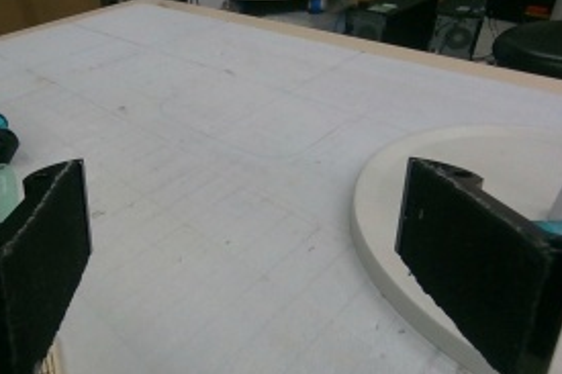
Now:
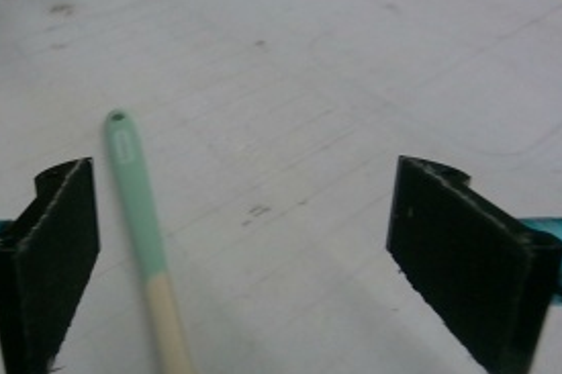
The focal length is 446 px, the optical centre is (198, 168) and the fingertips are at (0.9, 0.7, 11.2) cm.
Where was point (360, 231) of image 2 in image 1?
[168, 218]
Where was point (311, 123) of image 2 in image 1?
[148, 155]
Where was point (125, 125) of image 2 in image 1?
[4, 172]
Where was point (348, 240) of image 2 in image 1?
[157, 224]
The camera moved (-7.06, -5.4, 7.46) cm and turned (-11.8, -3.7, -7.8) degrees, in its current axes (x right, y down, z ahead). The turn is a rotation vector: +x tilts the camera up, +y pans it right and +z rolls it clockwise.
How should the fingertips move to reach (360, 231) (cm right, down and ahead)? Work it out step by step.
In image 1: (168, 218)
Lens distortion: small
Corrected for the turn = (168, 218) rotated by (11.8, 3.7, 7.8) degrees = (197, 123)
Shift in x = 197 - 360 = -163 px
Pixels from centre = 197 - 198 = -1 px
Depth = (focal length × move right - pixels from centre × move ahead) / shift = (446 × (-7.06) - (-1) × 7.46) / (-163) = (-3148.76 - (-7.46)) / (-163) = -3141.3 / (-163) = 19.3 cm
Right of the camera = (x - centre x) × depth / focal length = (360 - 198) × 19.3 / 446 = 7.0 cm
Down from the camera = (y - centre y) × depth / focal length = (231 - 168) × 19.3 / 446 = 2.7 cm
Offset = (right, down, depth) - fingertips = (7.0, 2.7, 19.3) - (0.9, 0.7, 11.2) = (6.1, 2.0, 8.1) cm
If I closed now, would that point be between the fingertips? no
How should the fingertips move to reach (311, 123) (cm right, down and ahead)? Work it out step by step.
In image 1: (148, 155)
Lens distortion: small
Corrected for the turn = (148, 155) rotated by (11.8, 3.7, 7.8) degrees = (185, 57)
Shift in x = 185 - 311 = -126 px
Pixels from centre = 185 - 198 = -13 px
Depth = (focal length × move right - pixels from centre × move ahead) / shift = (446 × (-7.06) - (-13) × 7.46) / (-126) = (-3148.76 - (-96.98)) / (-126) = -3051.78 / (-126) = 24.2 cm
Right of the camera = (x - centre x) × depth / focal length = (311 - 198) × 24.2 / 446 = 6.1 cm
Down from the camera = (y - centre y) × depth / focal length = (123 - 168) × 24.2 / 446 = -2.4 cm
Offset = (right, down, depth) - fingertips = (6.1, -2.4, 24.2) - (0.9, 0.7, 11.2) = (5.2, -3.1, 13.0) cm
If I closed now, would that point be between the fingertips? no
